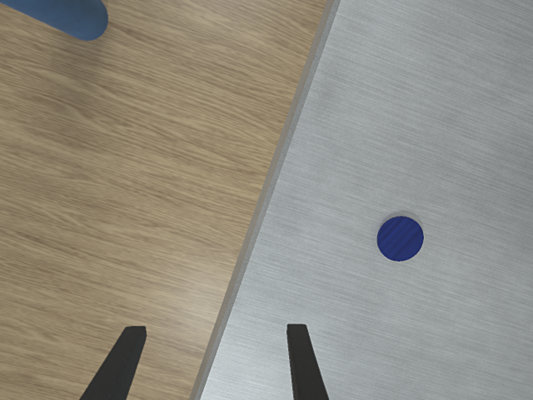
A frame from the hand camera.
- Give the along-axis distance from the fingertip plane to the coin. No need to be exact. Tell me briefly.
- The coin: 0.05 metres.
- what correction lines the end effector up with the coin? horizontal and vertical
No need to be exact. Answer in a sentence.
- Adjust 0.07 metres right and 0.00 metres up.
- fingertips to the surface at (x=423, y=214), full move in tool frame pls
No need to be exact. Tell me briefly.
- 0.08 metres right, 0.01 metres up and 0.05 metres forward, gripper frame.
